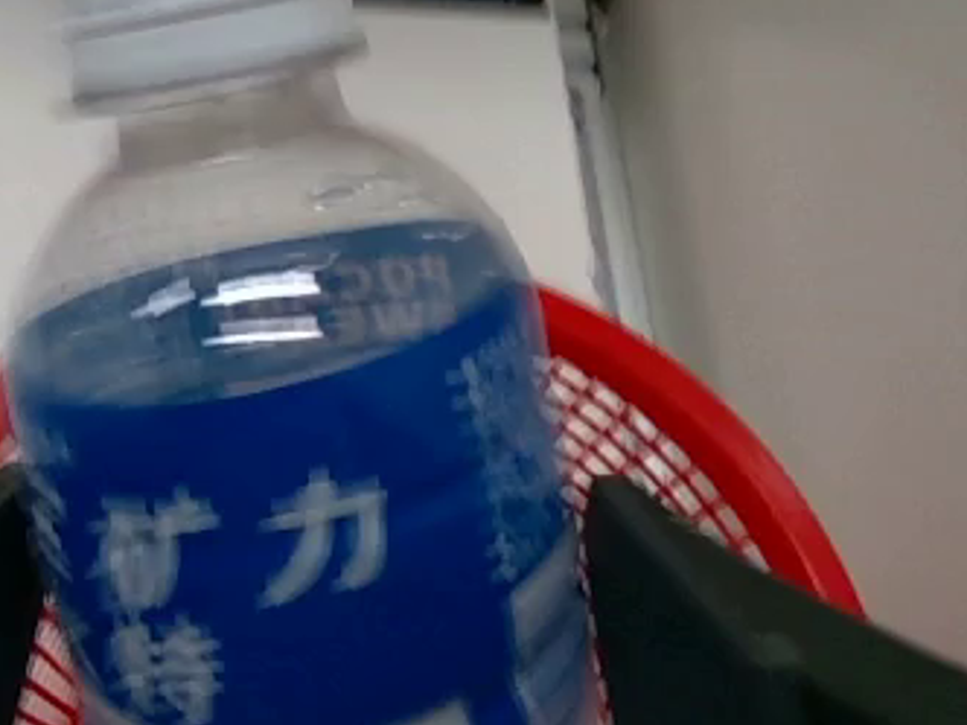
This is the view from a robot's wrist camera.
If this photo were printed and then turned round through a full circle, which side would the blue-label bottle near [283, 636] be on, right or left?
left

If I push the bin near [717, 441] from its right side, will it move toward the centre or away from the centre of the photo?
toward the centre

